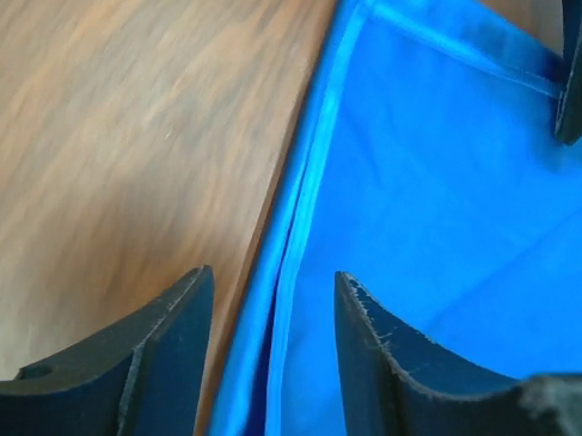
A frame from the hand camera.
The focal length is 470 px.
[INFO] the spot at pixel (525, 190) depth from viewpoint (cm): 24.9
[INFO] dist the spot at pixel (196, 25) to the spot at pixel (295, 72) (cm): 4.6
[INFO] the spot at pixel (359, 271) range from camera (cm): 21.7
